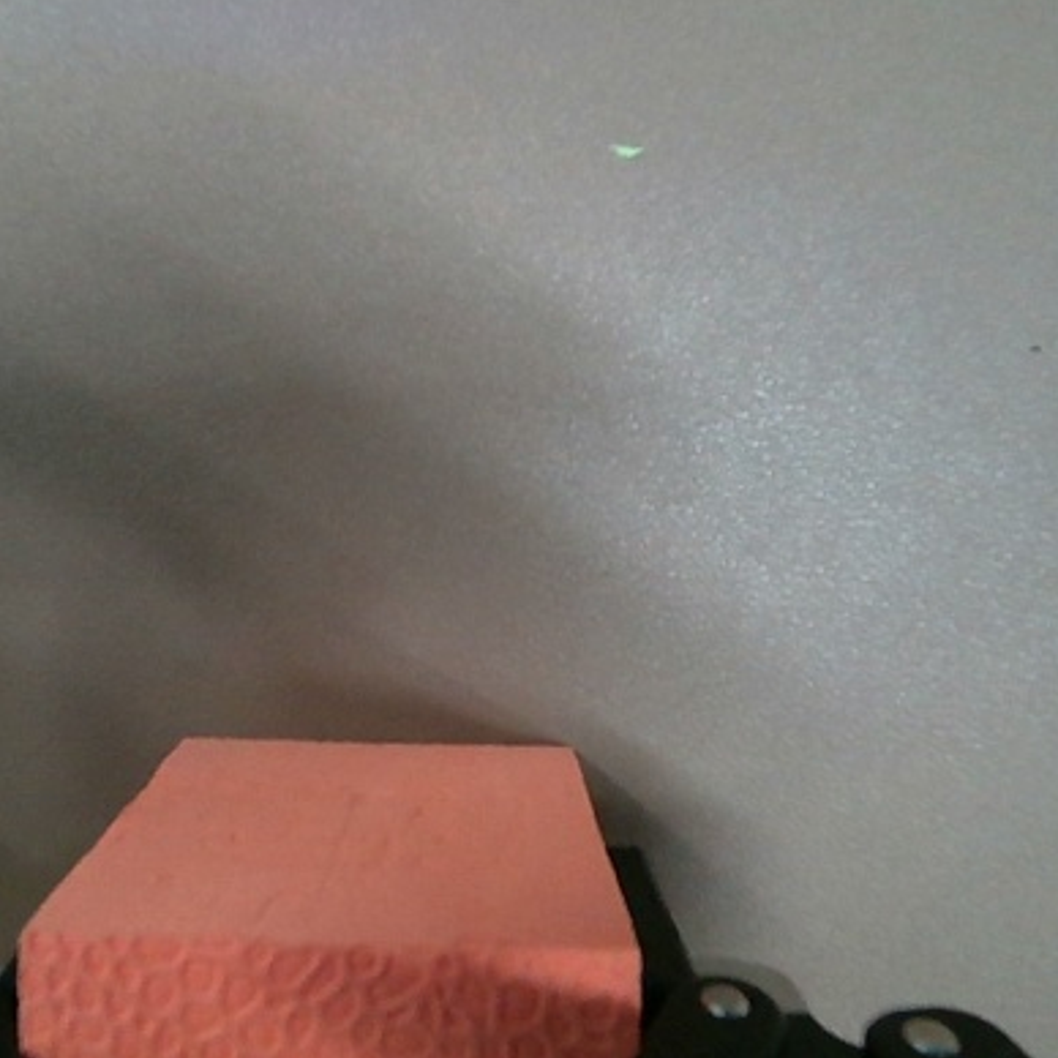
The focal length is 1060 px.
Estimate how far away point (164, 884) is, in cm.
10.8
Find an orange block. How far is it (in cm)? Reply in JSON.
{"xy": [325, 944], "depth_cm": 9.7}
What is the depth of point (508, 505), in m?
0.15
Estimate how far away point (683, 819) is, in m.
0.15
